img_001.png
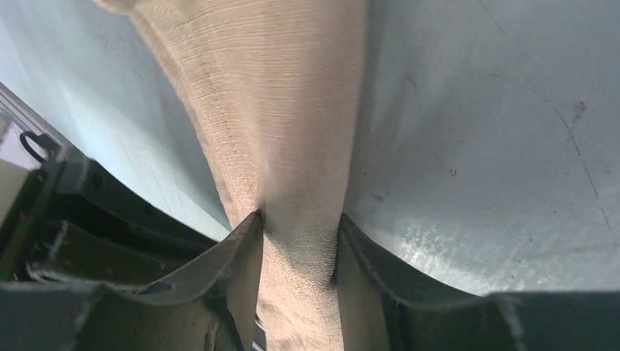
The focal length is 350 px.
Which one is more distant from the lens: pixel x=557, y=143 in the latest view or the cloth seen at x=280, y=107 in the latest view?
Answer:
the cloth seen at x=280, y=107 in the latest view
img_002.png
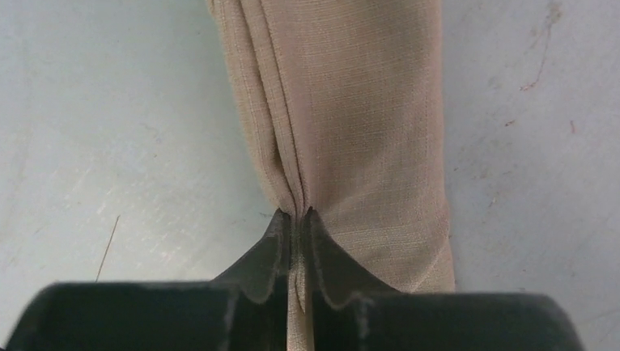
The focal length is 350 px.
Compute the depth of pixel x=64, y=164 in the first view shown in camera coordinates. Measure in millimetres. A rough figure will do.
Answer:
158 mm
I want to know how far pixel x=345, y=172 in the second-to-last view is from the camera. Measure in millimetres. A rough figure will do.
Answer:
128 mm
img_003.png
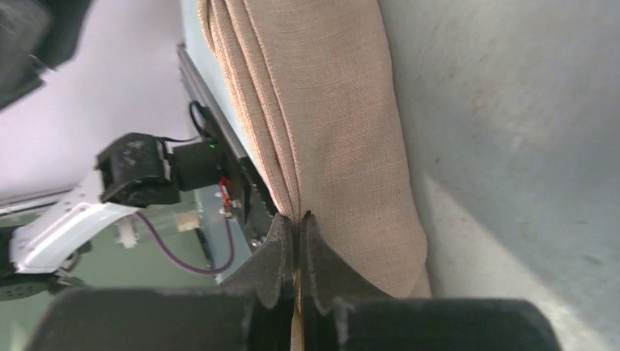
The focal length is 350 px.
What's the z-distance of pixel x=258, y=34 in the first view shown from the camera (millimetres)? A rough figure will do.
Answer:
113 mm
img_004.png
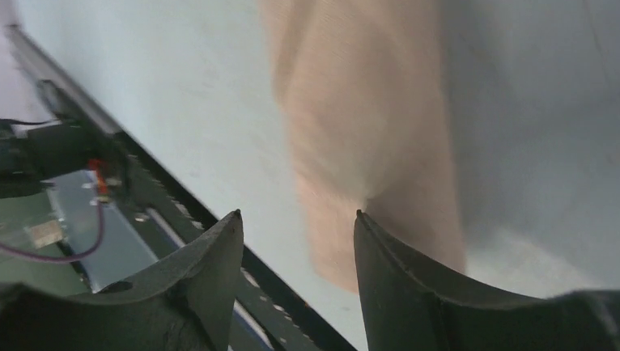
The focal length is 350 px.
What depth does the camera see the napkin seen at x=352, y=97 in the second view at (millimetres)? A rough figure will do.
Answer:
151 mm
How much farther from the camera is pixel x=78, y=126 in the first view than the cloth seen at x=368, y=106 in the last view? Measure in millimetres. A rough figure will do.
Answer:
192 mm
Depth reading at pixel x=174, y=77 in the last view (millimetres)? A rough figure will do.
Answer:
273 mm
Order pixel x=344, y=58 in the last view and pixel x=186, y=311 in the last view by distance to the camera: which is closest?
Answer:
pixel x=186, y=311 in the last view
